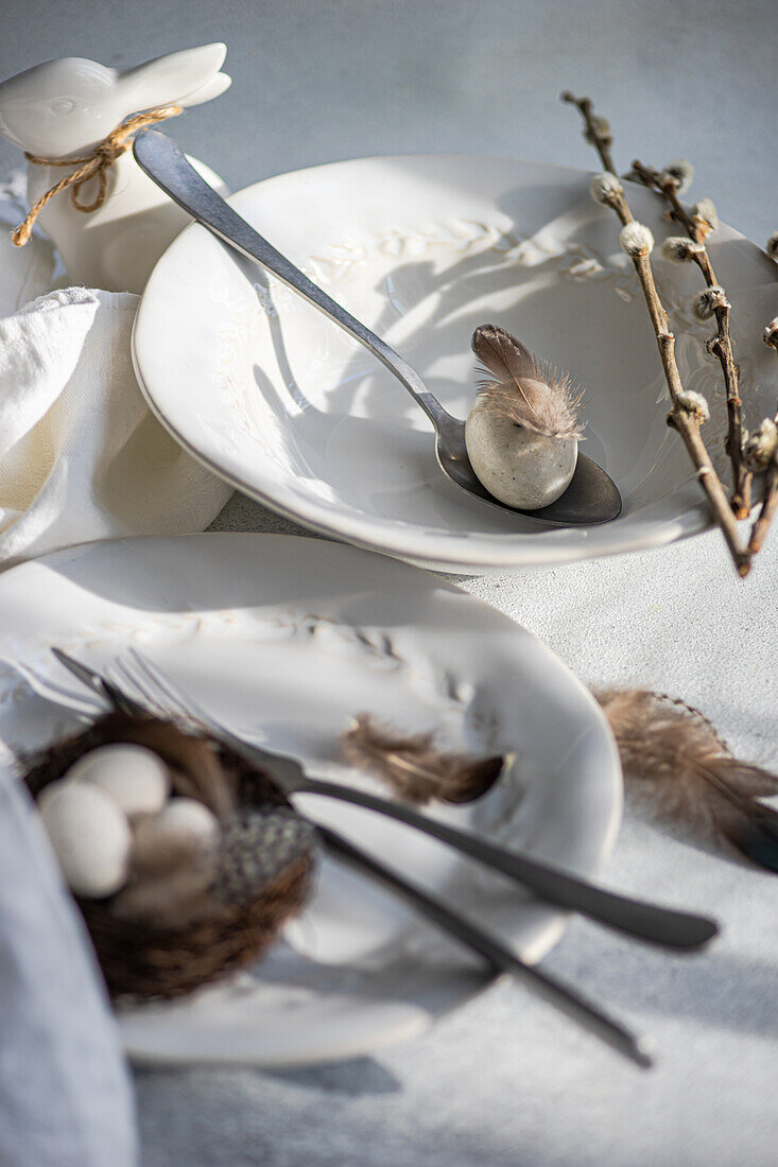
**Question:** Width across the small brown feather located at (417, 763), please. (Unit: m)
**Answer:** 0.018 metres

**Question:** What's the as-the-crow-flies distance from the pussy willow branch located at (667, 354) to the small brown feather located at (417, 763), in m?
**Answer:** 0.163 metres

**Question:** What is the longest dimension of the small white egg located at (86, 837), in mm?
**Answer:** 27 millimetres

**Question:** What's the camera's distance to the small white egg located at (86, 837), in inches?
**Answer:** 12.5 inches

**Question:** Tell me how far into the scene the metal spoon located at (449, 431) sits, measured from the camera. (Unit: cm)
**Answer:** 46.5 centimetres

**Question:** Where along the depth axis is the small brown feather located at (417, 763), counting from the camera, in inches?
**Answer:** 14.6 inches

